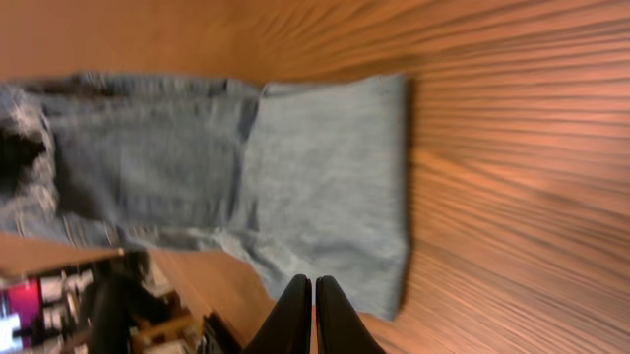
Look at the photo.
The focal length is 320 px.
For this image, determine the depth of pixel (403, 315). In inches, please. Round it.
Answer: About 11 in.
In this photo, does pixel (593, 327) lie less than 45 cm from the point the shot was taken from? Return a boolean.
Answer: True
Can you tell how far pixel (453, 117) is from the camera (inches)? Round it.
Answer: About 9 in.
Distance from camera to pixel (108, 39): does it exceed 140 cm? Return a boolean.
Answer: False
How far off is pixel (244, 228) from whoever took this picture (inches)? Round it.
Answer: About 17 in.
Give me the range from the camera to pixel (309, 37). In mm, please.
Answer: About 343 mm.
